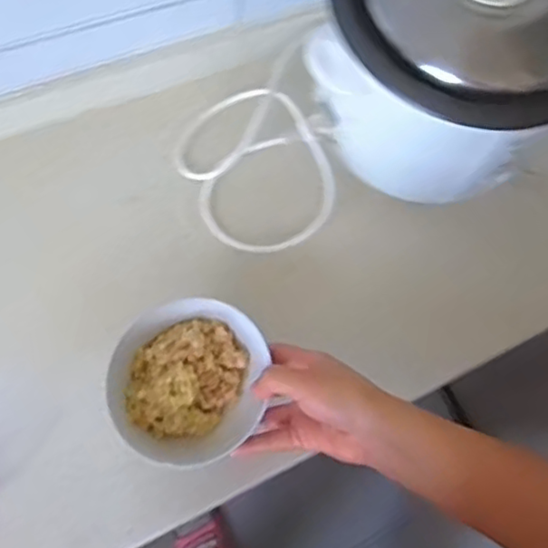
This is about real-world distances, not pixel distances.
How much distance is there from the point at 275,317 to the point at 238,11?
0.367 meters

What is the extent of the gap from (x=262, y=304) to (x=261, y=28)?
33.2 centimetres

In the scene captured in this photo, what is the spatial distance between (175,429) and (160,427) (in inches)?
0.47

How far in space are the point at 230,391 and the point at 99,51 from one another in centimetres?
34.2

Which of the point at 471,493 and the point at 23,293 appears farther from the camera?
the point at 23,293

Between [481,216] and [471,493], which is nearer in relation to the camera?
[471,493]

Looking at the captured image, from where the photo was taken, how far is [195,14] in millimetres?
605

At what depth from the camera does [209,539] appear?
129.9 centimetres

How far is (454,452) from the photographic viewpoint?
447mm

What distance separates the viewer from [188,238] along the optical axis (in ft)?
2.498

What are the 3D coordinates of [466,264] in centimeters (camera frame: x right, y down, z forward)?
(23.4, -1.4, 77.8)

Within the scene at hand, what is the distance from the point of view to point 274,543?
1.301 m

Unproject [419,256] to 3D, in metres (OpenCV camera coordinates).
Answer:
(0.180, -0.025, 0.791)

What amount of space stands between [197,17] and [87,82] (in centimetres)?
12.7

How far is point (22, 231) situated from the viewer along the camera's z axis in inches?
27.32

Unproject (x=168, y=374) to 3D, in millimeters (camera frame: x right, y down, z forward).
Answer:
(-81, 74, 522)

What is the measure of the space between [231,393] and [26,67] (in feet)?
1.162

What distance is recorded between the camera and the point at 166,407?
0.522m

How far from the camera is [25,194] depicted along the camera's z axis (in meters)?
0.694

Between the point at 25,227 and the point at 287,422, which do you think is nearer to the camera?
the point at 287,422

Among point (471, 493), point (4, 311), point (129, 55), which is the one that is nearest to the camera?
point (471, 493)

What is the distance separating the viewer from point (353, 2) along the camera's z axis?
482mm

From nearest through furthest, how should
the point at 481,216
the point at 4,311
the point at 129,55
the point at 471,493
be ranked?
1. the point at 471,493
2. the point at 129,55
3. the point at 4,311
4. the point at 481,216
